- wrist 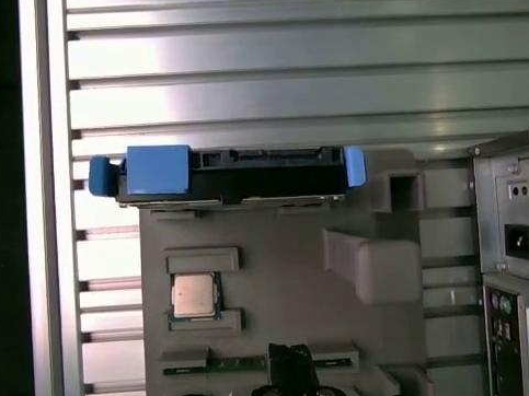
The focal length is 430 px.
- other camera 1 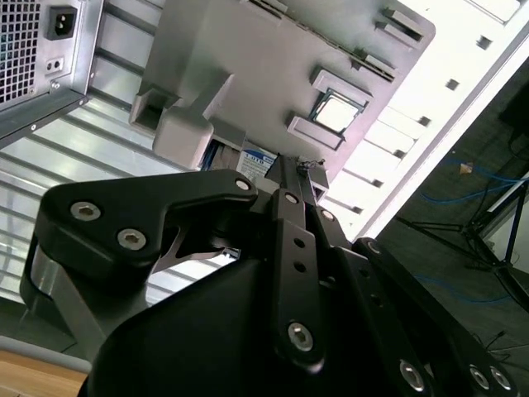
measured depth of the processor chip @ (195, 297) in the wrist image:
32 cm
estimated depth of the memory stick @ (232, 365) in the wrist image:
32 cm
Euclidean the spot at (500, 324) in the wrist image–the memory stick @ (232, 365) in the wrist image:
20 cm
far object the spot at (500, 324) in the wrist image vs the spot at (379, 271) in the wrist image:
The spot at (500, 324) in the wrist image
